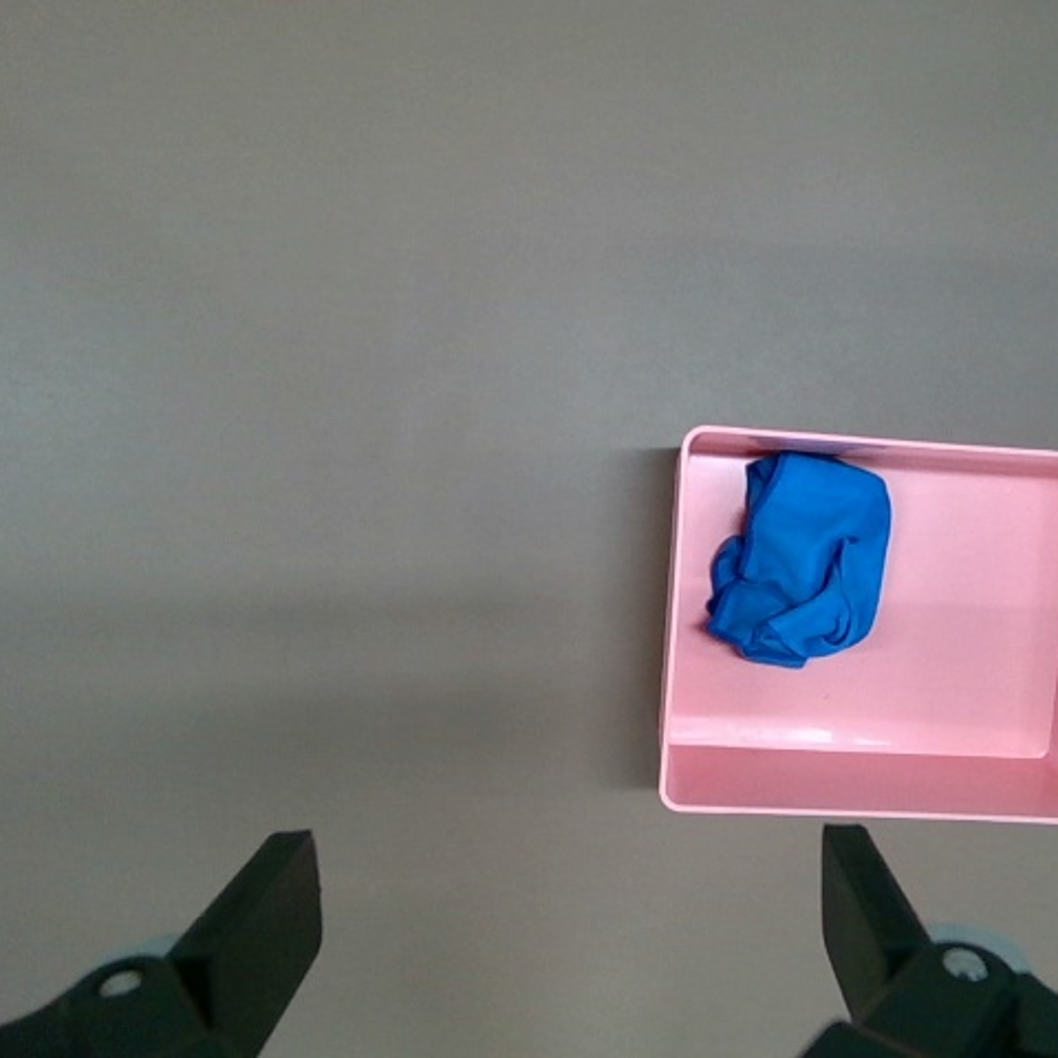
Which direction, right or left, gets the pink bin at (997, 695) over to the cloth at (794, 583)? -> Left.
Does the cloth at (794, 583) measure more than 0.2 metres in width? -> No.
